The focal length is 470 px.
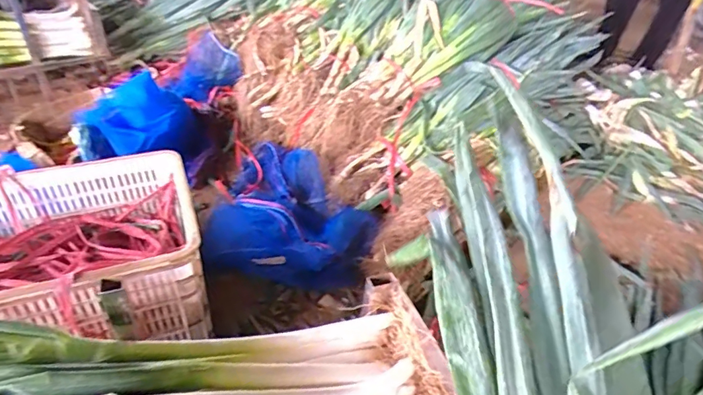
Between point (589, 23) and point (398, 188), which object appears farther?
point (589, 23)

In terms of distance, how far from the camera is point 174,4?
5.029ft

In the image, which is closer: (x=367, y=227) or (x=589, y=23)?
(x=367, y=227)

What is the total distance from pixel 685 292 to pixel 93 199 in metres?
1.334

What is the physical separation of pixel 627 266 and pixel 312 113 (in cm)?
94.9

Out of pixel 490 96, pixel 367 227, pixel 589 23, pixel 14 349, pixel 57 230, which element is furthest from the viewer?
pixel 589 23

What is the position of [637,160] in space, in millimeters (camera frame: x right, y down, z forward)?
(913, -119, 1503)

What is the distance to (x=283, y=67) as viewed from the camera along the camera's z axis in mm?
1445

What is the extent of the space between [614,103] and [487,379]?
57.51 inches

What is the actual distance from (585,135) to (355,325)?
48.44 inches

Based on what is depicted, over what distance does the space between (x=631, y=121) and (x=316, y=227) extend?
1.094 metres

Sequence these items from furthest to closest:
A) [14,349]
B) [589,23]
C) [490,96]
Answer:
[589,23]
[490,96]
[14,349]

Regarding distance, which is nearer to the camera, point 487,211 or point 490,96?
point 487,211

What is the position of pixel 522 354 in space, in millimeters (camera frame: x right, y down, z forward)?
(147, 134, 402)

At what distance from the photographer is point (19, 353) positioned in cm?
50.9

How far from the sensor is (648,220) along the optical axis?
137.2 centimetres

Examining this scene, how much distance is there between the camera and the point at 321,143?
1.300m

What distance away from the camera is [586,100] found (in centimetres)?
157.3

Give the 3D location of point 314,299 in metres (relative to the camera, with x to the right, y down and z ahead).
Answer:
(-0.083, 0.228, 1.050)

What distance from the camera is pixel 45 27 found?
141.0 cm

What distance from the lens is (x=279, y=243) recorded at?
1166 mm

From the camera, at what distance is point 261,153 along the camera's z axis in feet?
4.551

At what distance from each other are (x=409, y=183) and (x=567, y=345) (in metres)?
0.814
